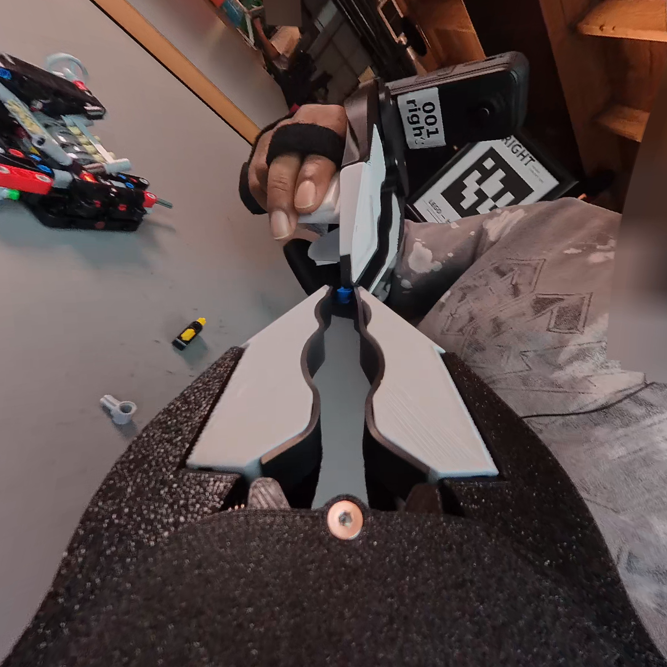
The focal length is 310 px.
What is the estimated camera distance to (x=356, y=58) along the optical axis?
4735 millimetres

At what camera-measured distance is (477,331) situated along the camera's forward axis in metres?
0.306

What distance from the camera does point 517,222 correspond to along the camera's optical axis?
367mm

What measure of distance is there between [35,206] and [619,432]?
387 millimetres

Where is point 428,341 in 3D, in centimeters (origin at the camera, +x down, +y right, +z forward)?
(0.2, 3.1, 9.8)

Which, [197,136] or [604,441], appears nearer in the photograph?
[604,441]

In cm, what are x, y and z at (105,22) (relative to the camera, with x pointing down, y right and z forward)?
(-42.4, -30.9, 41.2)

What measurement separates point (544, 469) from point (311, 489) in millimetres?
168

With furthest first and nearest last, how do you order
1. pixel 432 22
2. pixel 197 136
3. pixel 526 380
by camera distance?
pixel 432 22, pixel 197 136, pixel 526 380

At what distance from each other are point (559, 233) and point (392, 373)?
349mm

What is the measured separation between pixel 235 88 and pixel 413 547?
80.4cm

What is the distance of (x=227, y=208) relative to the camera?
0.357m

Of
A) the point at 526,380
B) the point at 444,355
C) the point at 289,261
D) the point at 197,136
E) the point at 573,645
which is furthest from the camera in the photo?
the point at 197,136

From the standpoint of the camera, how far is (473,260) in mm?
401

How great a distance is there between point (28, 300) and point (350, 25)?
6382mm

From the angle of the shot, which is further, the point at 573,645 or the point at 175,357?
the point at 175,357

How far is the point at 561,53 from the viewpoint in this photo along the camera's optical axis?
10.250ft

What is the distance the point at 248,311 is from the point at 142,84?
0.358m

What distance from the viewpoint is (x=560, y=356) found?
0.812 ft

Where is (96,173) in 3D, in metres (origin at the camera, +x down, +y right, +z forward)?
(-0.102, -0.149, 0.196)

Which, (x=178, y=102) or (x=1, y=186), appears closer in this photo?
(x=1, y=186)

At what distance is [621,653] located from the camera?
0.042 meters

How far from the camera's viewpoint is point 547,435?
0.231 metres
